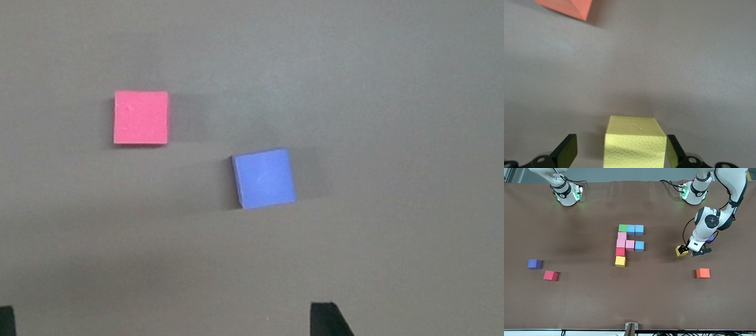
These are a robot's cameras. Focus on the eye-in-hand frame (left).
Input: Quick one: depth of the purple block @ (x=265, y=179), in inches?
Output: ~22.0 in
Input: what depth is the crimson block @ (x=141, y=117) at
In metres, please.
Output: ~0.560 m
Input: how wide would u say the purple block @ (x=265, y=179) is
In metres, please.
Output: ~0.060 m
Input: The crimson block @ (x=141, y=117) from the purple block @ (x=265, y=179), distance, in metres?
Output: ~0.155 m
